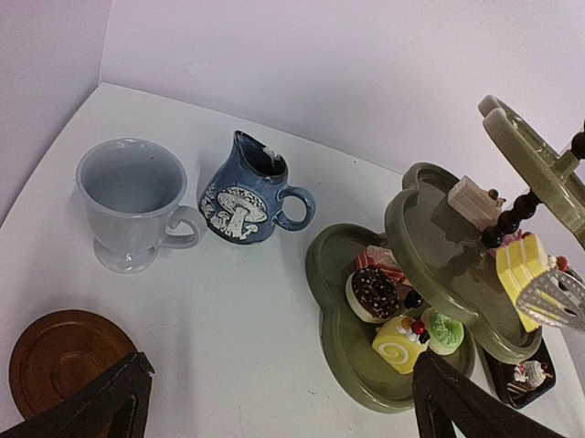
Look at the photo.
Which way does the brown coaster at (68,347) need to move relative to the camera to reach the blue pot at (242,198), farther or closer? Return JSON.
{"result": "farther"}
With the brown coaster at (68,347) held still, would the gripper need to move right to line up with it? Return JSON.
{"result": false}
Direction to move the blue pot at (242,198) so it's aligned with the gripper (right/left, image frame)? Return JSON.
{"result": "right"}
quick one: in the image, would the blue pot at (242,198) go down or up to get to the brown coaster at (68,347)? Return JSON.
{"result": "down"}
